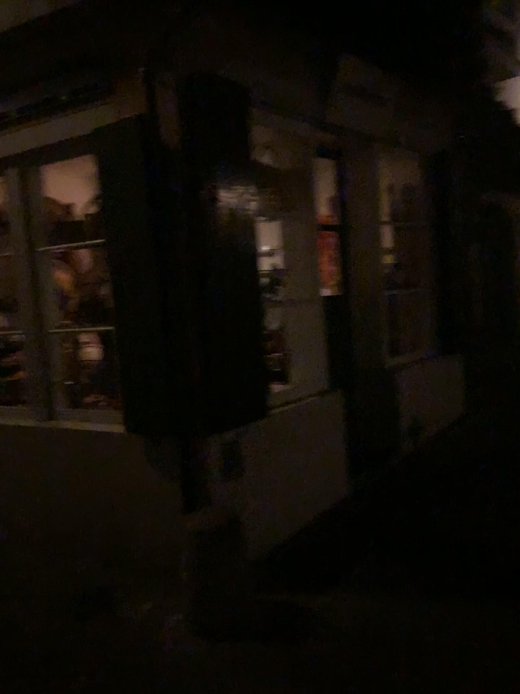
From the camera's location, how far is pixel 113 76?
2875 mm

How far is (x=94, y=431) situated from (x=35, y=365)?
0.65 metres

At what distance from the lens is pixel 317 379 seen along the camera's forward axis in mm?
4137

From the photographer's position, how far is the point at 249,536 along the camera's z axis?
3111 millimetres

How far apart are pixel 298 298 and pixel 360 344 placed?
748mm

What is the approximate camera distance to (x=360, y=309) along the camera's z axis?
4508mm

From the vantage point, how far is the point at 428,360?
4754 millimetres

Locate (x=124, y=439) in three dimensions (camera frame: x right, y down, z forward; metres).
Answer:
(-0.74, 0.55, 3.17)

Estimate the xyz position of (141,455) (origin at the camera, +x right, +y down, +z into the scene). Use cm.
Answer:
(-64, 62, 312)

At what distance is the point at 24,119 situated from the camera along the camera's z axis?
3.11 m

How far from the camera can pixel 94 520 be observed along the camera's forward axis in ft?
10.3

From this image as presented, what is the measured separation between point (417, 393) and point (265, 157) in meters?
2.16

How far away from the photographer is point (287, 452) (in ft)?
11.9

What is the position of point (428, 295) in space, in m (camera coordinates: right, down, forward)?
(1.42, -0.37, 4.86)

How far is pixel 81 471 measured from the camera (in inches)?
129
